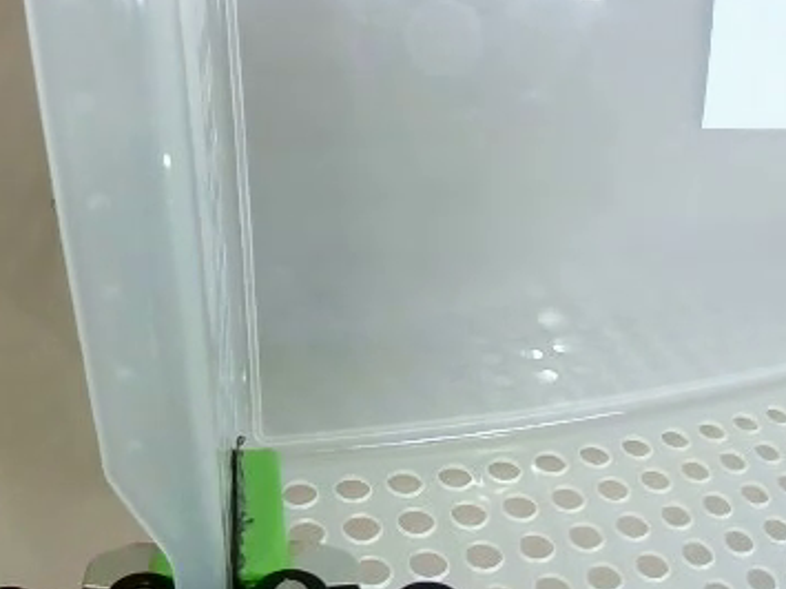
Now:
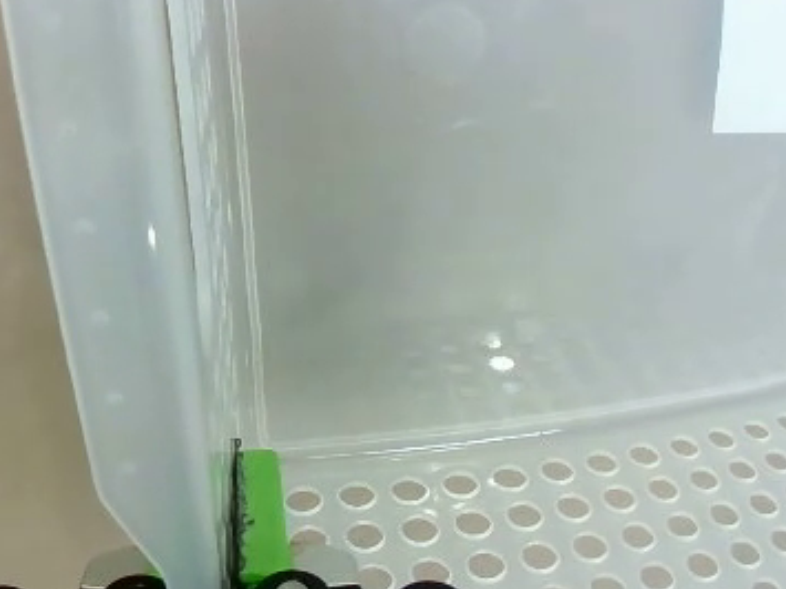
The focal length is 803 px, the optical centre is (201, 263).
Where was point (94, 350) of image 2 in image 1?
moved
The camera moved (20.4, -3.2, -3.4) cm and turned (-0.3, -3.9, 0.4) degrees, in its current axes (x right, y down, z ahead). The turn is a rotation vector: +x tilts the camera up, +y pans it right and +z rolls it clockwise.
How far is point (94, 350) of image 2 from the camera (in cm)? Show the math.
Same point in image 1: it moved, so can't triangulate
Depth by eye ≈ 8.8 cm
